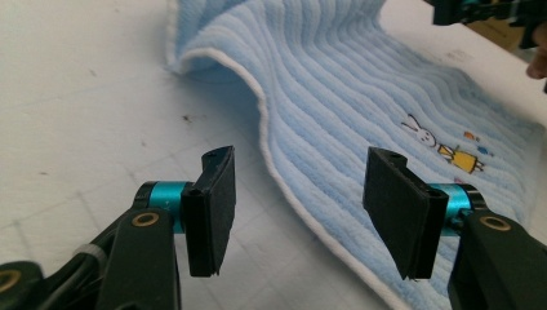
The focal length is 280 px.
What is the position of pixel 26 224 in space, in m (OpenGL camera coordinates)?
(-0.087, -0.024, -0.098)

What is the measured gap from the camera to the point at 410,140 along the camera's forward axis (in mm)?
197

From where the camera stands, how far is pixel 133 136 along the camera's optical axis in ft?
0.441

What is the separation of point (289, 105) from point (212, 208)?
0.397 feet

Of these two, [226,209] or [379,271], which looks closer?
[226,209]

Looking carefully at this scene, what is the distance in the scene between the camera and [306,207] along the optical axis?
5.30 inches

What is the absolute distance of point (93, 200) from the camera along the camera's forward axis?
110mm

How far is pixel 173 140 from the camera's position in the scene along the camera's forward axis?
14.0 centimetres

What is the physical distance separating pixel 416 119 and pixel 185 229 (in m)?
0.199

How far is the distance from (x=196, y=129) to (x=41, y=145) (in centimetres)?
6.6

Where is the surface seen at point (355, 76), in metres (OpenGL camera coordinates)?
(0.065, 0.062, -0.223)

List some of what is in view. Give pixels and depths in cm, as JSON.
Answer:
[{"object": "white hem", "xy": [280, 180], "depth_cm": 13.9}]

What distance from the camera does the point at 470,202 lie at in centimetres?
7.5

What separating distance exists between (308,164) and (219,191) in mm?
82

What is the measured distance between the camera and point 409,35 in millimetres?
341

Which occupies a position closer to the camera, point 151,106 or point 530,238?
point 530,238

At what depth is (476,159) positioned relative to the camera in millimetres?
206

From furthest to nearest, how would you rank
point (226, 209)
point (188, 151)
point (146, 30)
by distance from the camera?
point (146, 30) → point (188, 151) → point (226, 209)
